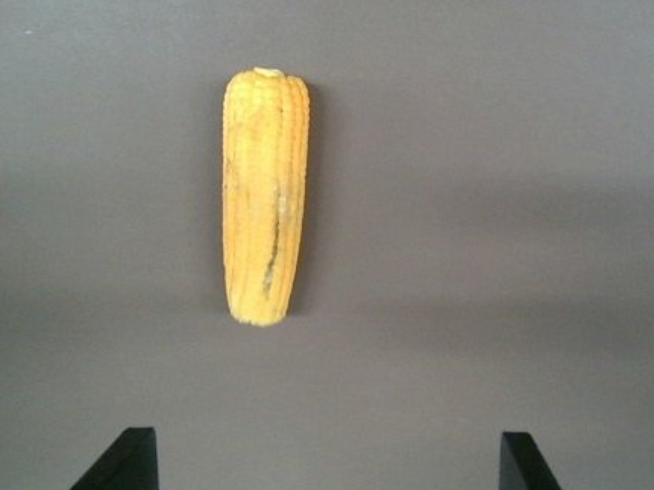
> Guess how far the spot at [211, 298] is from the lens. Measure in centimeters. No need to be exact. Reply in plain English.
The spot at [211, 298] sits 41 cm from the camera.
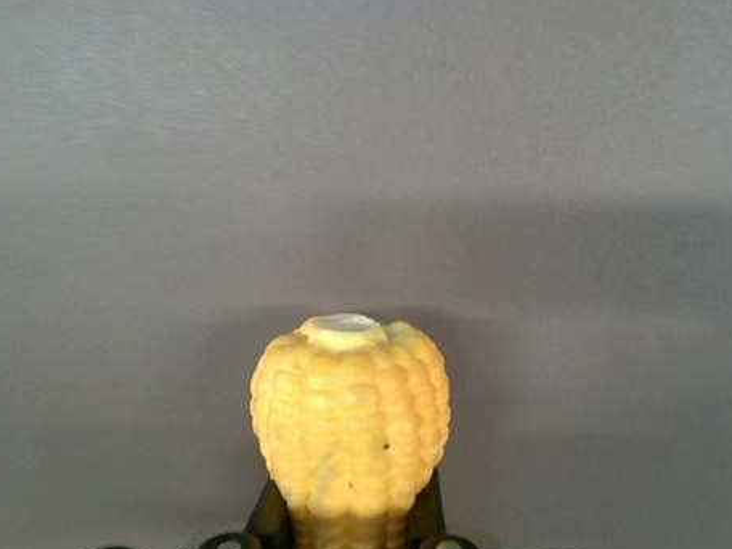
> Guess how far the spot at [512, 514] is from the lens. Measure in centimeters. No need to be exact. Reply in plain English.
The spot at [512, 514] sits 19 cm from the camera.
